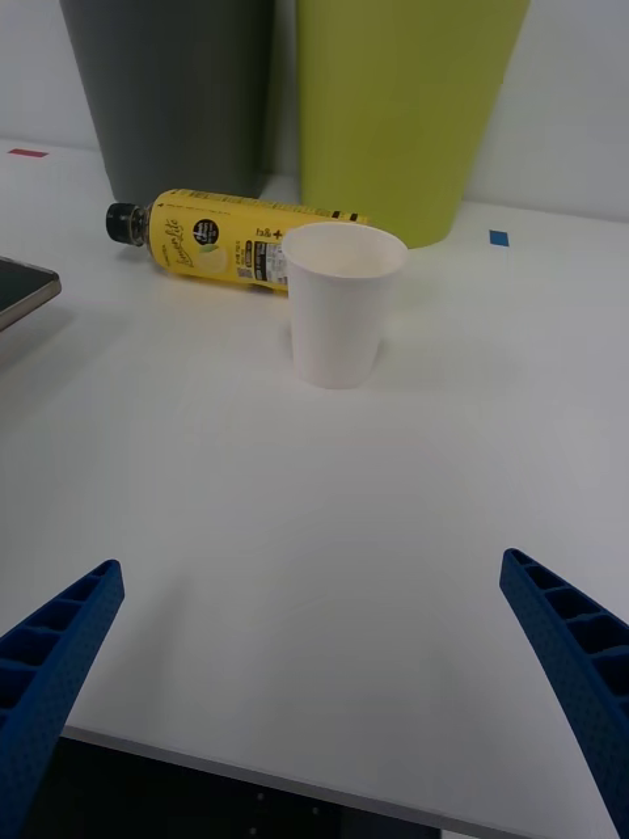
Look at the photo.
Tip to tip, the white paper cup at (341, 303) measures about 4.0 in.
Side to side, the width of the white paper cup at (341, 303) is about 2.3 in.
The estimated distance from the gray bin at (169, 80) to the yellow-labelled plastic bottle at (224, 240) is 6.3 in.
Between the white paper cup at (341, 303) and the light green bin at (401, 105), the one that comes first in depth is the white paper cup.
